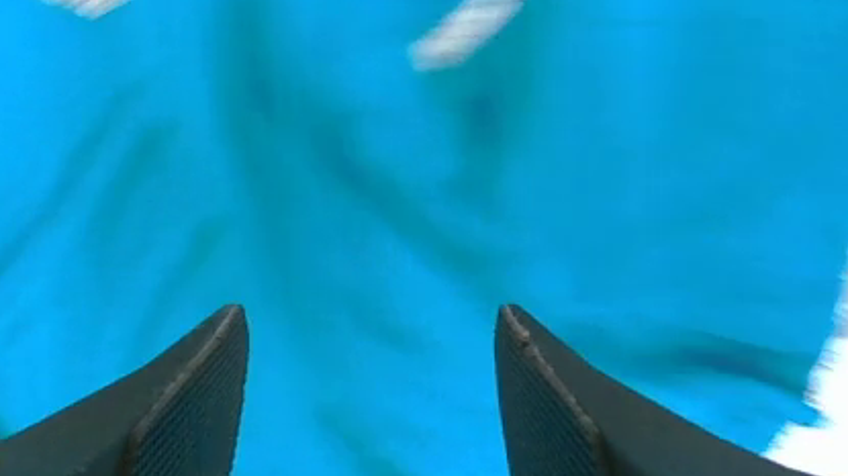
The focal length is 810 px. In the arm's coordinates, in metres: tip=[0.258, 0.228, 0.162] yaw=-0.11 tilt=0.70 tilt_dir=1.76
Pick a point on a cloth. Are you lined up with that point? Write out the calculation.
Cloth: pixel (45, 184)
Where the gripper would land if lowered straight down: (475, 189)
Offset right in the picture ≈ -0.180 m
Offset up in the picture ≈ -0.006 m
Picture right, in the arm's axes = (cos(yaw), sin(yaw)) = (cos(-0.11), sin(-0.11)) = (0.994, -0.110)
Picture up, in the arm's axes = (-sin(yaw), cos(yaw)) = (0.110, 0.994)
Move = offset right × picture right + offset up × picture up = -0.180 × (0.994, -0.110) + (-0.006) × (0.110, 0.994) = (-0.180, 0.014) m
Goal = tip + move = (0.258, 0.228) + (-0.180, 0.014) = (0.078, 0.242) m
Distance to move = √((-0.180)² + 0.014²) = 0.181 m
Lined up (within 0.02 m)? 0.181 ≥ 0.02, so no
